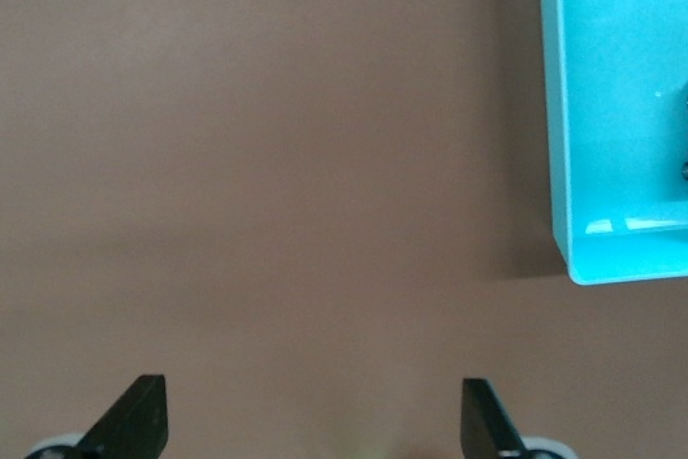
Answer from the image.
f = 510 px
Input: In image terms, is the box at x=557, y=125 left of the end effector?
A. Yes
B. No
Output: B.
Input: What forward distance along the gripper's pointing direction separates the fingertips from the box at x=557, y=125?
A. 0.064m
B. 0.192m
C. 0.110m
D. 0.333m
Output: D.
